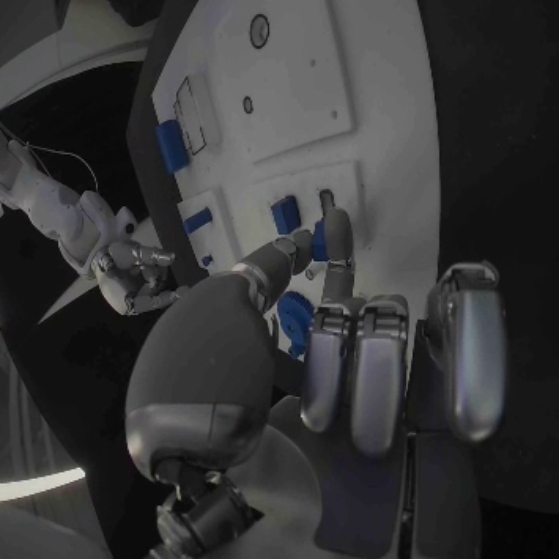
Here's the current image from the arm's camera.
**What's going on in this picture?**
A grey mechanical hand holds a small blue piece between its fingertips above a white work surface with other blue parts, while a second robot hand is visible at the left.

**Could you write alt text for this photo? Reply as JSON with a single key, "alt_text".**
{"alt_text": "Close view of a grey robotic hand pinching a small blue piece over a white surface with blue parts, with another robotic hand to the left."}

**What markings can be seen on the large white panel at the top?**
It has dark-outlined rings, one larger than the other, and a few small dots.

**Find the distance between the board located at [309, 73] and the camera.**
0.110 m

